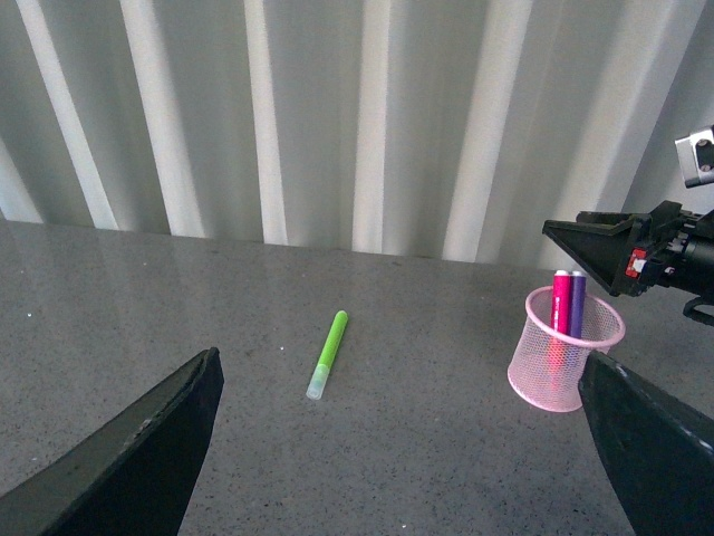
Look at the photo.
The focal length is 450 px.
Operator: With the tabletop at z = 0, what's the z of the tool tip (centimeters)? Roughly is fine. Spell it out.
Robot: twenty-seven centimetres
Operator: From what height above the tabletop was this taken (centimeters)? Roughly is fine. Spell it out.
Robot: thirty-four centimetres
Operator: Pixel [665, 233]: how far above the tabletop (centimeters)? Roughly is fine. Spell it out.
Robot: twenty-one centimetres
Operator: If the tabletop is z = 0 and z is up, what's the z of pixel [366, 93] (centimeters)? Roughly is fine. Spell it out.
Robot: twenty-four centimetres
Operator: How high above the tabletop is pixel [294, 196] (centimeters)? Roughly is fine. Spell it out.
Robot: nine centimetres
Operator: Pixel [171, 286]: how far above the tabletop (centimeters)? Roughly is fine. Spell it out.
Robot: zero centimetres
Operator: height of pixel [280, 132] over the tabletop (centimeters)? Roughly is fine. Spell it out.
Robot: nineteen centimetres
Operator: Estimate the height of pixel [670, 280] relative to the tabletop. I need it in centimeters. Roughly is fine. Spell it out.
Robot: eighteen centimetres
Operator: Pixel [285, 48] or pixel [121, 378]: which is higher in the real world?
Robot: pixel [285, 48]
